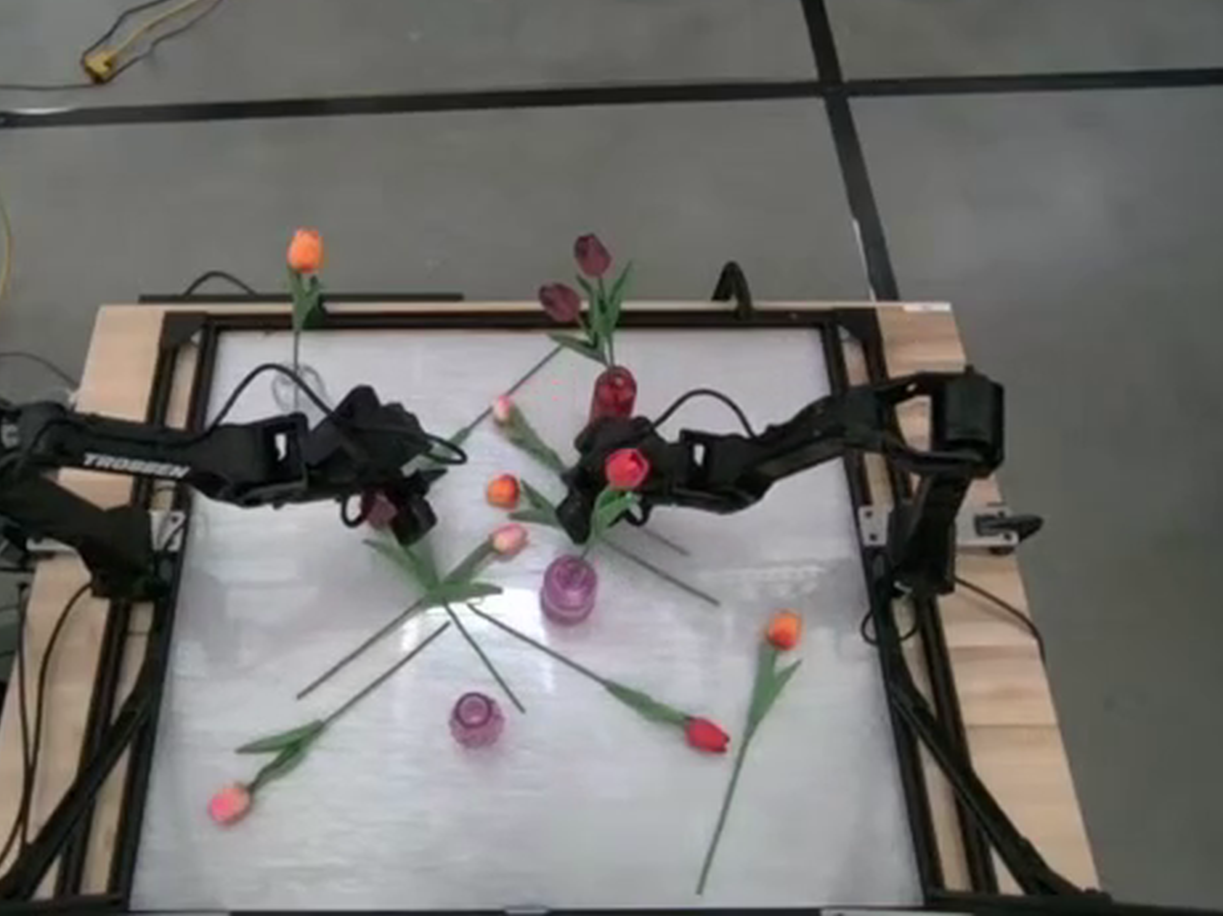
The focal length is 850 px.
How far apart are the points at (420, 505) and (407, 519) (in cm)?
2.1
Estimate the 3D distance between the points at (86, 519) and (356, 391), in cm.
30.5
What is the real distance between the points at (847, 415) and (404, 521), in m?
0.456
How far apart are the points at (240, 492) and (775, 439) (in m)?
0.514
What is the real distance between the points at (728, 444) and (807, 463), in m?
0.096
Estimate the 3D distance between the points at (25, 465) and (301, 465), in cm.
23.2
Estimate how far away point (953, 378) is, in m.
0.710
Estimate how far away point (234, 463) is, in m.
0.788
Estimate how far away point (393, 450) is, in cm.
88.3
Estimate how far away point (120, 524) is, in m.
0.901
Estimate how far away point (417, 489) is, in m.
0.929
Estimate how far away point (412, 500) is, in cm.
90.6
